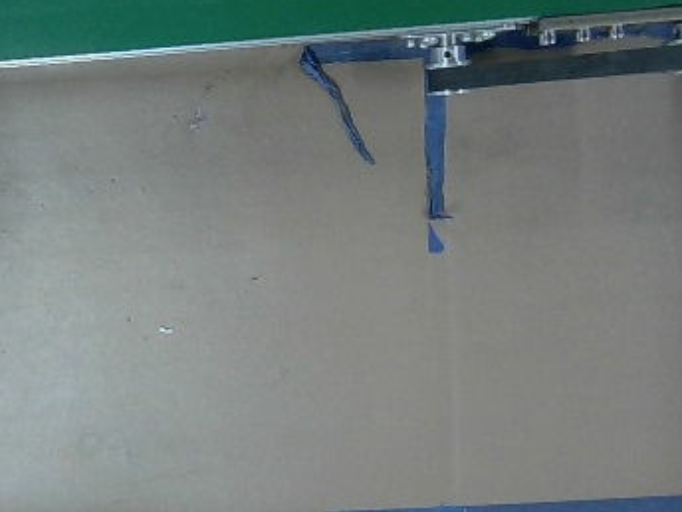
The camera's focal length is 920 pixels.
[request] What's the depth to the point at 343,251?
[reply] 18.3 in.
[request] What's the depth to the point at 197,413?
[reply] 18.7 in.
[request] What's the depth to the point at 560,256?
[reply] 18.5 in.
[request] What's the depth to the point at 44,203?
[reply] 17.9 in.
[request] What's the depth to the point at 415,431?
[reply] 18.9 in.
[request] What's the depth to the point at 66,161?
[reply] 17.8 in.
